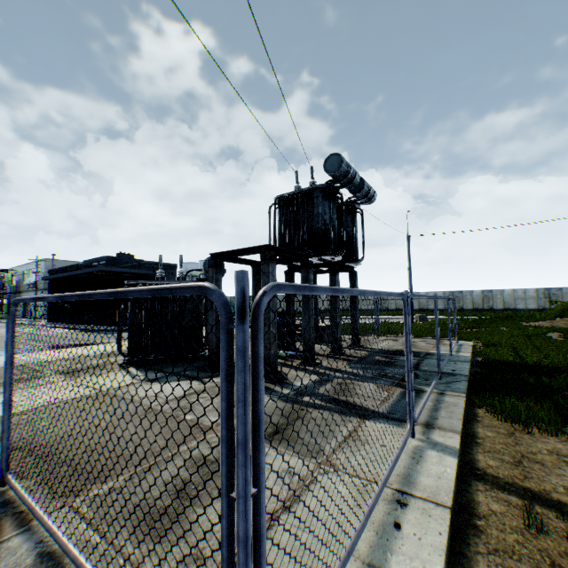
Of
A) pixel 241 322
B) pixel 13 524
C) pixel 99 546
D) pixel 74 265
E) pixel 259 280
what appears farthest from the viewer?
pixel 74 265

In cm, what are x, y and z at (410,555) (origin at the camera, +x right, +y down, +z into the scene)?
(103, 221, 231)

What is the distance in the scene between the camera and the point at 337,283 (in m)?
11.3

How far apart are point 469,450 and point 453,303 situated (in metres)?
10.9

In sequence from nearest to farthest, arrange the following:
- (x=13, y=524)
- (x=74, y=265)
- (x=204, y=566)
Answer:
(x=204, y=566) < (x=13, y=524) < (x=74, y=265)

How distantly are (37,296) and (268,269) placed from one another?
525 centimetres

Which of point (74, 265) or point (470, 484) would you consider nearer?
point (470, 484)

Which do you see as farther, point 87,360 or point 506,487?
point 87,360

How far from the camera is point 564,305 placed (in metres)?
16.1

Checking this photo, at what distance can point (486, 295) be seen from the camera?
4159 centimetres

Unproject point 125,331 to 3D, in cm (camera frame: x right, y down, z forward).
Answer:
(-1381, 414, 2475)

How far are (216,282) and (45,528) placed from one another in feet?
21.7

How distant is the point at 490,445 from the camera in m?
4.37

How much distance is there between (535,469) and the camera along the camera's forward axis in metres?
3.72

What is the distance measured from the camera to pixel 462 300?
4322 cm

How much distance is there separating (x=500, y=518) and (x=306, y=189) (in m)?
10.2

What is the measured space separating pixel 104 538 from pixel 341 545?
209 centimetres

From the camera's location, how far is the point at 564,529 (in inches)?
108

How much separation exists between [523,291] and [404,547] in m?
48.9

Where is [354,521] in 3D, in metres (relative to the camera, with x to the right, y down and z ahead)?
(0.66, 2.24, 2.68)

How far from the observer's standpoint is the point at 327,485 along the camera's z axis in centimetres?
320

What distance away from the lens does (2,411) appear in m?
5.68
